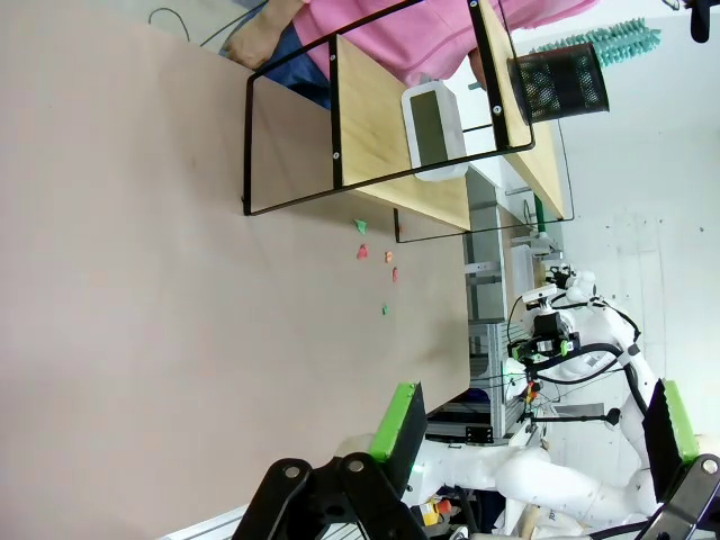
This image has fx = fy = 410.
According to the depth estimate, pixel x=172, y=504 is four hundred seven millimetres from the camera.
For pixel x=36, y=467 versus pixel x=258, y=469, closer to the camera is pixel x=36, y=467.
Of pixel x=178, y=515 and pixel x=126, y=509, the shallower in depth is pixel x=126, y=509.
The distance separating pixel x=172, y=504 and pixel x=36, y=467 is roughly one hundred ninety-three millimetres.
